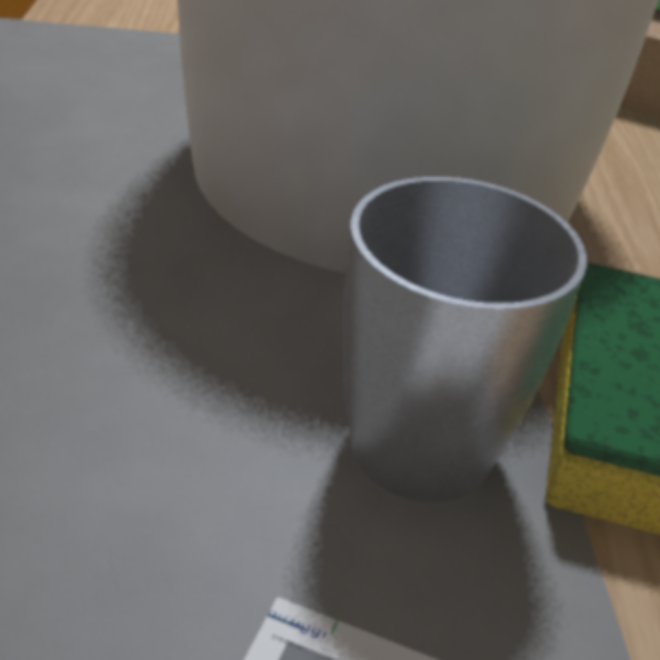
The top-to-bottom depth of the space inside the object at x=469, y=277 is 7 centimeters.
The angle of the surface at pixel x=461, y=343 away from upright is 2 degrees.
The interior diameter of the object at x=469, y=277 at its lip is 6 centimeters.
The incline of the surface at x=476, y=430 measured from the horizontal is 82 degrees.
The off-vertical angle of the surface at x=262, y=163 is 6 degrees.
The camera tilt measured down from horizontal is 38 degrees.
